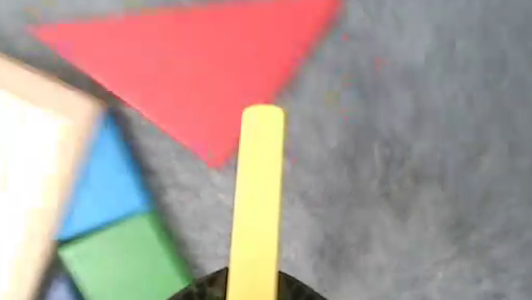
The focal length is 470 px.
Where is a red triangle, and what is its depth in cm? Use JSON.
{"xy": [189, 66], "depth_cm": 15.1}
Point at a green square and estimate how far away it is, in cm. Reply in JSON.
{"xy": [126, 268], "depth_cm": 16.6}
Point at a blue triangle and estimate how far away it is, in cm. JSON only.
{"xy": [111, 191], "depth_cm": 16.0}
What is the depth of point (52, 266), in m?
0.17
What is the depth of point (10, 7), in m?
0.15
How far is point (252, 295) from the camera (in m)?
0.11
